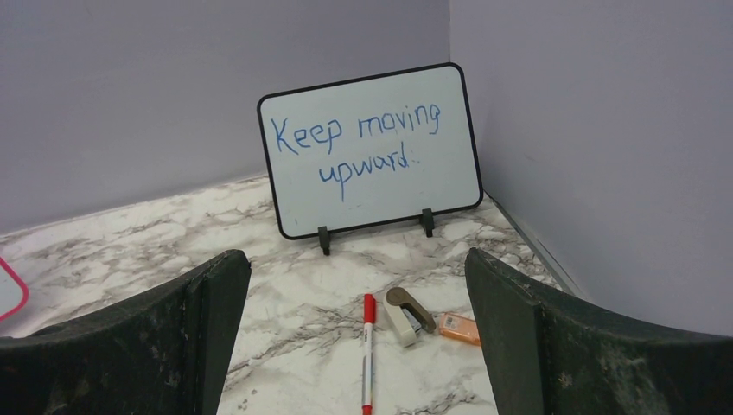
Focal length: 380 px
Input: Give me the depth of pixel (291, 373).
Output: 407 mm
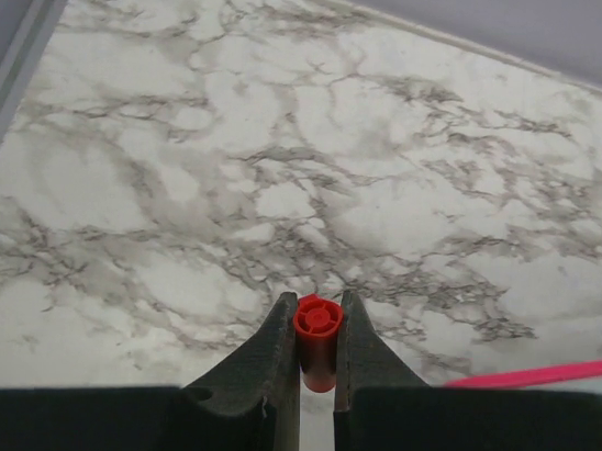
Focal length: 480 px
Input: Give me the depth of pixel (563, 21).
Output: 523 mm
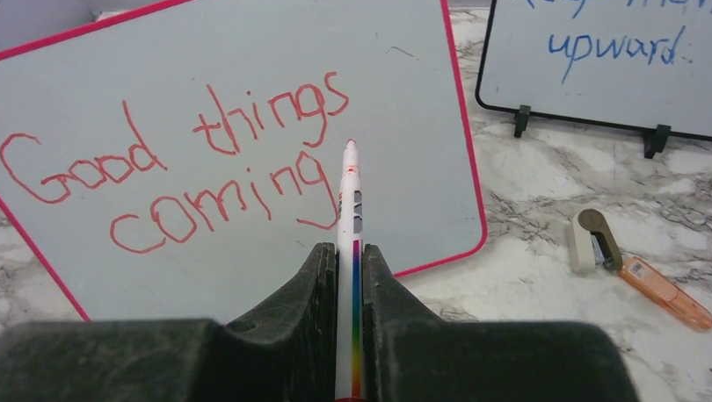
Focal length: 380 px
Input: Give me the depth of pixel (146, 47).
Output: 299 mm
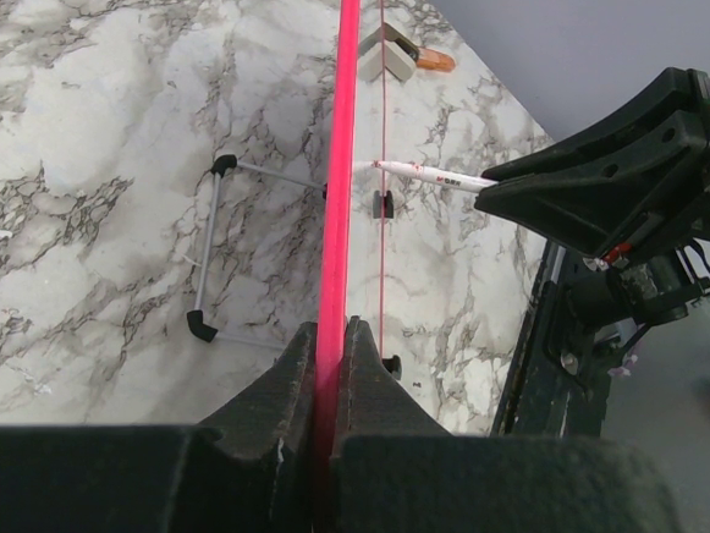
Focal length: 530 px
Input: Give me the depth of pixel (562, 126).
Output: 819 mm
